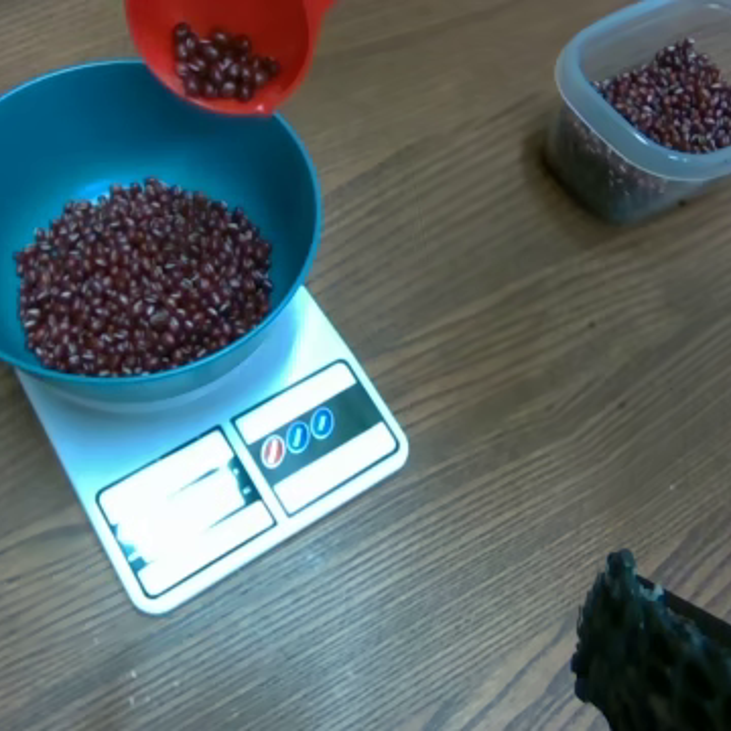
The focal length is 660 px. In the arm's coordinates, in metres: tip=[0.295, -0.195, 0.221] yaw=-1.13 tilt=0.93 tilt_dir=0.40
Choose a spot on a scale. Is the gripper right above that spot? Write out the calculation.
Scale: at (214, 468)
Spot straight below the gripper: (248, 667)
Error right in the picture ≈ -0.019 m
Error up in the picture ≈ 0.086 m
Picture right, in the arm's axes = (cos(yaw), sin(yaw)) = (cos(-1.13), sin(-1.13)) = (0.427, -0.904)
Picture up, in the arm's axes = (-sin(yaw), cos(yaw)) = (0.904, 0.427)
Move = error right · picture right + error up · picture up = -0.019 · (0.427, -0.904) + 0.086 · (0.904, 0.427) = (0.070, 0.054) m
Goal = tip + move = (0.295, -0.195) + (0.070, 0.054) = (0.365, -0.141) m
Distance to move = √(0.070² + 0.054²) = 0.088 m
Lined up (within 0.02 m)? 0.088 ≥ 0.02, so no
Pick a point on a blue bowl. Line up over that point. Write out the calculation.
Blue bowl: at (88, 130)
Spot straight below the gripper: (248, 667)
Error right in the picture ≈ -0.091 m
Error up in the picture ≈ 0.242 m
Picture right, in the arm's axes = (cos(yaw), sin(yaw)) = (cos(-1.13), sin(-1.13)) = (0.427, -0.904)
Picture up, in the arm's axes = (-sin(yaw), cos(yaw)) = (0.904, 0.427)
Move = error right · picture right + error up · picture up = -0.091 · (0.427, -0.904) + 0.242 · (0.904, 0.427) = (0.180, 0.186) m
Goal = tip + move = (0.295, -0.195) + (0.180, 0.186) = (0.475, -0.009) m
Distance to move = √(0.180² + 0.186²) = 0.259 m
Lined up before moving (within 0.02 m)? 0.259 ≥ 0.02, so no
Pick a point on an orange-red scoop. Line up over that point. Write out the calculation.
Orange-red scoop: at (287, 33)
Spot straight below the gripper: (248, 667)
Error right in the picture ≈ 0.003 m
Error up in the picture ≈ 0.183 m
Picture right, in the arm's axes = (cos(yaw), sin(yaw)) = (cos(-1.13), sin(-1.13)) = (0.427, -0.904)
Picture up, in the arm's axes = (-sin(yaw), cos(yaw)) = (0.904, 0.427)
Move = error right · picture right + error up · picture up = 0.003 · (0.427, -0.904) + 0.183 · (0.904, 0.427) = (0.167, 0.075) m
Goal = tip + move = (0.295, -0.195) + (0.167, 0.075) = (0.462, -0.120) m
Distance to move = √(0.167² + 0.075²) = 0.183 m
Lined up before moving (within 0.02 m)? 0.183 ≥ 0.02, so no
